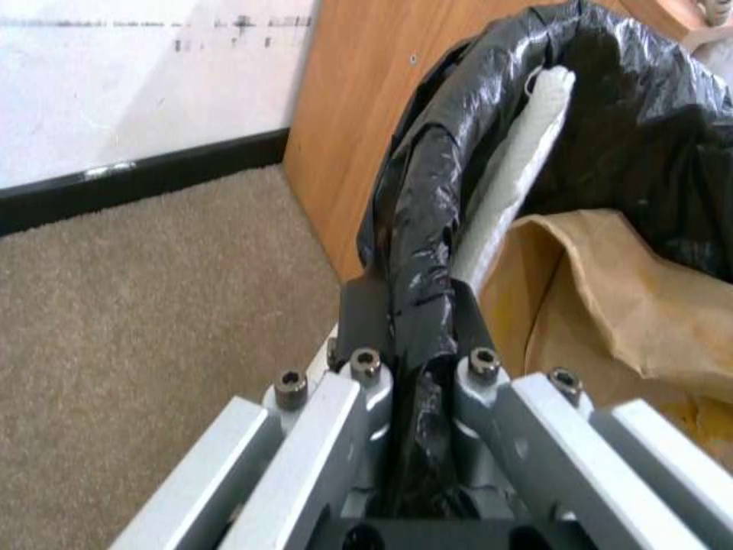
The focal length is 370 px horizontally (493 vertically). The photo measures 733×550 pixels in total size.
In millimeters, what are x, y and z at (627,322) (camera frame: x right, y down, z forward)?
(123, 18, 175)

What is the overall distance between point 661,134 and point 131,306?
0.52 m

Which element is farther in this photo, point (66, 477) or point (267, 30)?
point (267, 30)

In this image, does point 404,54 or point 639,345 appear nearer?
point 639,345

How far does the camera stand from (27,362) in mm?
393

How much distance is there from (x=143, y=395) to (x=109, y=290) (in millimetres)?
110

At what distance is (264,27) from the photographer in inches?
18.67

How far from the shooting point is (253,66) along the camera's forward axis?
50.2 cm

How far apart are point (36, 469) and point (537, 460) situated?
0.48 metres

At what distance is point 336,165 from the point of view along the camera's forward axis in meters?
0.56

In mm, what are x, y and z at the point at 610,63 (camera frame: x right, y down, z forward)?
(95, -61, 144)

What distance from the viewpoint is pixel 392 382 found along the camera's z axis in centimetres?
9.7

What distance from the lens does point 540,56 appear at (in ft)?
0.43

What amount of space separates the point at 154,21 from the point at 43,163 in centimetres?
17.4

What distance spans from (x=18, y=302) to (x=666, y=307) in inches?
22.70

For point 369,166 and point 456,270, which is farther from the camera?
point 369,166

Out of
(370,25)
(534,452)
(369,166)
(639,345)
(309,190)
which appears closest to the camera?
(534,452)

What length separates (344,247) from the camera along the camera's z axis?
0.60 meters

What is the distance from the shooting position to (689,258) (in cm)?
18.9

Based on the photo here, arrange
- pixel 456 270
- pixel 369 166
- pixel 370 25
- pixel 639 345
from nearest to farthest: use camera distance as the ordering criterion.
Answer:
pixel 456 270 < pixel 639 345 < pixel 370 25 < pixel 369 166

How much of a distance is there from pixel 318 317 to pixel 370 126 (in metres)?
0.22

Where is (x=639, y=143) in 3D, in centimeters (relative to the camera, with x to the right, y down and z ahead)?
(12.6, -4.4, 17.1)

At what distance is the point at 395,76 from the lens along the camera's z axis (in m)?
0.44
